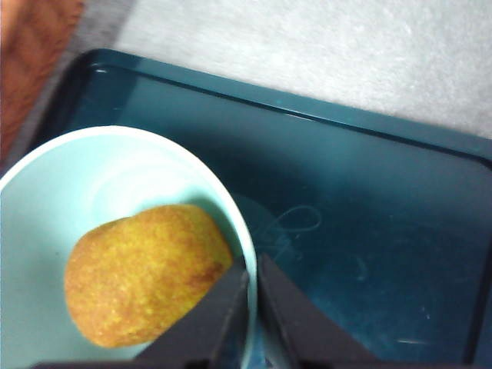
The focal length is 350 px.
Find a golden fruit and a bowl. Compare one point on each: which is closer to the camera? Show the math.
Golden fruit: at (142, 272), depth ≈ 12.9 cm
Bowl: at (46, 200), depth ≈ 15.4 cm
Comparison: 12.9 < 15.4
Closer: golden fruit
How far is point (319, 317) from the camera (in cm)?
8.1
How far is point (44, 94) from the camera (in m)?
0.23
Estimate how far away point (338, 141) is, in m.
0.18
